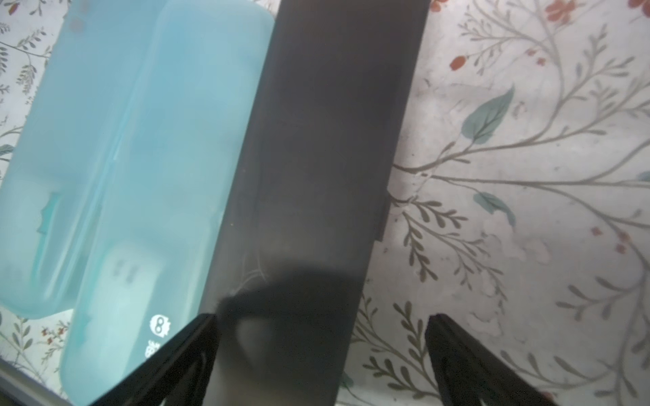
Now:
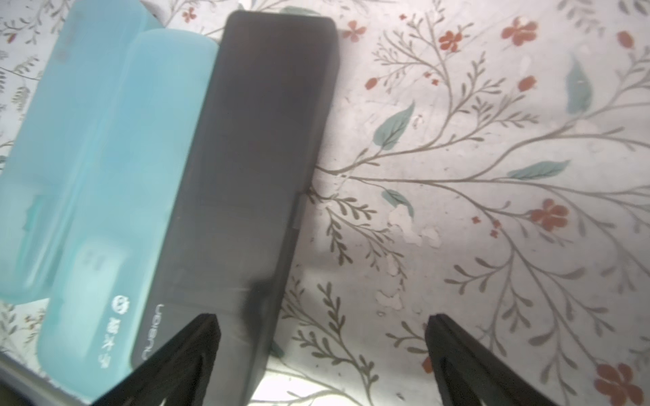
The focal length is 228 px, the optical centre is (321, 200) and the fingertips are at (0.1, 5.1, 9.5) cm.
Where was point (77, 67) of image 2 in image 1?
[94, 40]
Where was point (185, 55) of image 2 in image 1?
[231, 27]
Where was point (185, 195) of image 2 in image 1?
[239, 196]
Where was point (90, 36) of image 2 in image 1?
[110, 3]
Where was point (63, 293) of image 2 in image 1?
[90, 309]
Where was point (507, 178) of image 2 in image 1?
[637, 181]
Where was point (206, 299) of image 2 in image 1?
[268, 317]
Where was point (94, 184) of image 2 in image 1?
[121, 180]
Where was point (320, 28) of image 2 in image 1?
out of view
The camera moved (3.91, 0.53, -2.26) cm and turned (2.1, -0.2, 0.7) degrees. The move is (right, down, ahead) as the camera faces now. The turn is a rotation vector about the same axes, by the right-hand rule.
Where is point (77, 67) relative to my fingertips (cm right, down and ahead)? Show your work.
In image 1: (94, 40)
Lens distortion: small
Corrected for the turn = (94, 40) rotated by (-2.1, 0.2, -0.7) degrees = (99, 55)
Disparity in x = 99 − 77 = 22 px
Pixels from centre = 99 − 321 = -222 px
Depth = (focal length × move right − pixels from centre × move ahead) ÷ disparity = (228 × 3.91 − (-222) × (-2.26)) ÷ 22 = (891.48 − 501.72) ÷ 22 = 389.76 ÷ 22 = 17.7 cm
Right of the camera ≈ -19.1 cm
Down from the camera ≈ -9.7 cm
From the fingertips = (right, down, depth) − fingertips = (-19.1, -9.7, 17.7) − (0.1, 5.1, 9.5) = (-19.2, -14.8, 8.2) cm
If I closed now, would that point be between the fingertips? no
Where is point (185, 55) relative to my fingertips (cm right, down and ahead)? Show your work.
In image 1: (231, 27)
Lens distortion: small
Corrected for the turn = (231, 27) rotated by (-2.1, 0.2, -0.7) degrees = (232, 41)
Disparity in x = 232 − 185 = 47 px
Pixels from centre = 232 − 321 = -89 px
Depth = (focal length × move right − pixels from centre × move ahead) ÷ disparity = (228 × 3.91 − (-89) × (-2.26)) ÷ 47 = (891.48 − 201.14) ÷ 47 = 690.34 ÷ 47 = 14.7 cm
Right of the camera ≈ -8.9 cm
Down from the camera ≈ -8.7 cm
From the fingertips = (right, down, depth) − fingertips = (-8.9, -8.7, 14.7) − (0.1, 5.1, 9.5) = (-9.0, -13.8, 5.2) cm
If I closed now, would that point be between the fingertips? no
